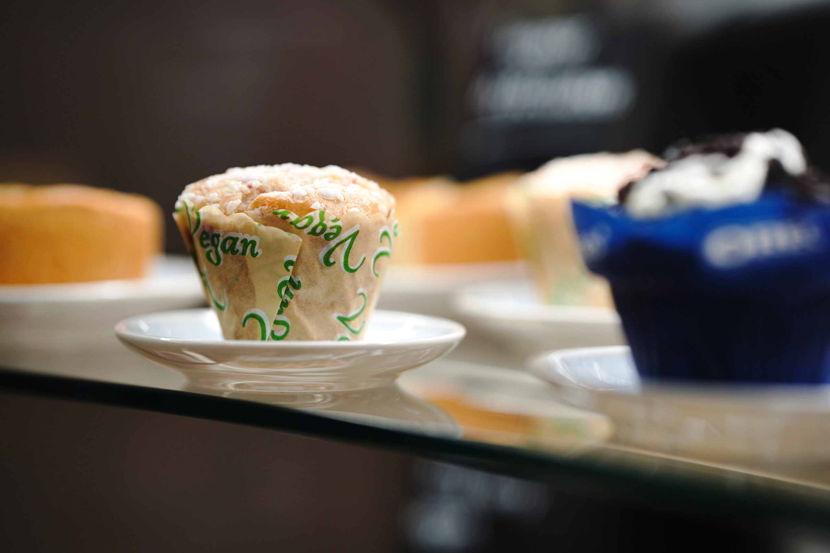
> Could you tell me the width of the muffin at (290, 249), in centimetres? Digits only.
8.1
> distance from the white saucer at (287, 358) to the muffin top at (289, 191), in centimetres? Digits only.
6.8
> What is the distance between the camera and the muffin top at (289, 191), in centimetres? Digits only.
41.0
